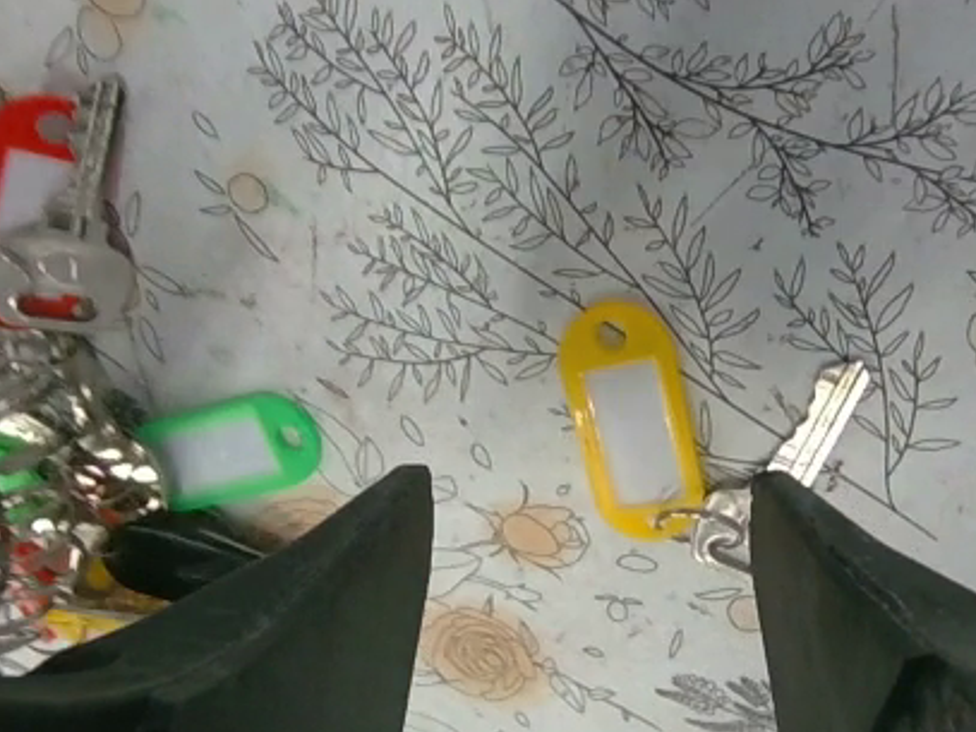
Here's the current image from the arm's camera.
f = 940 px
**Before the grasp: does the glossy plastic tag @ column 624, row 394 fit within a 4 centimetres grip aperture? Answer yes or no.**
yes

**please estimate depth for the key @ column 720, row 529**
approximately 18.9 centimetres

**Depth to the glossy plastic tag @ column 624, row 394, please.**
approximately 18.1 centimetres

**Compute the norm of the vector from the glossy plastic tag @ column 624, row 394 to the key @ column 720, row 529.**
approximately 3.4 centimetres

